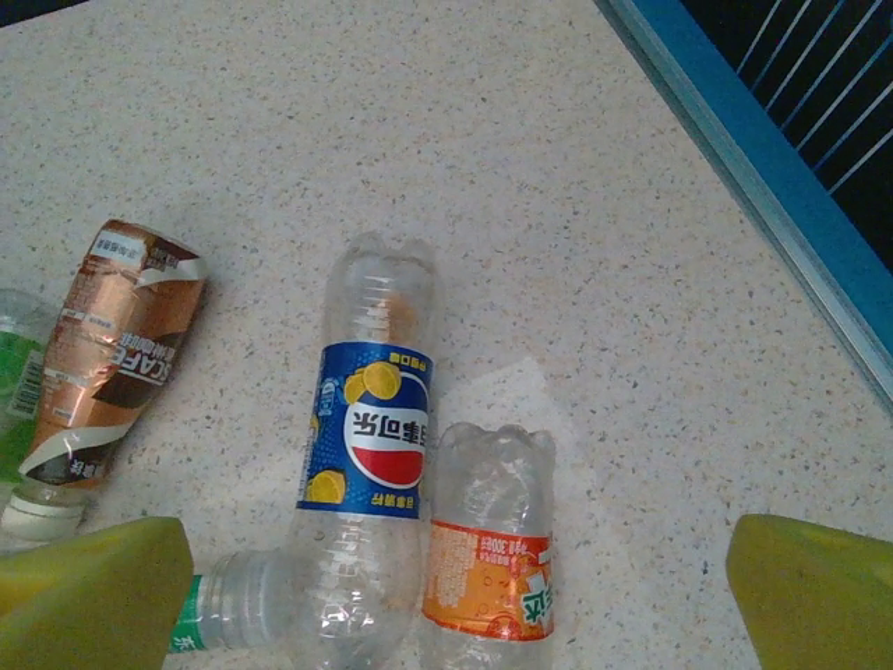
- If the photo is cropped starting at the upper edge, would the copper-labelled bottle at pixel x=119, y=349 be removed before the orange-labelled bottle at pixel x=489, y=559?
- yes
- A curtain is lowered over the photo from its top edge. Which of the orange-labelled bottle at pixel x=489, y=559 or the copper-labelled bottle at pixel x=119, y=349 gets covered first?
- the copper-labelled bottle
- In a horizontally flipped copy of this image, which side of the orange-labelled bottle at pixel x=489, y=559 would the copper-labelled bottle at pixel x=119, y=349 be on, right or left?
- right
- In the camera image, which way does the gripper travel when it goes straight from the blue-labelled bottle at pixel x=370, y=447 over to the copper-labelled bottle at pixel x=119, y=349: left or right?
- left
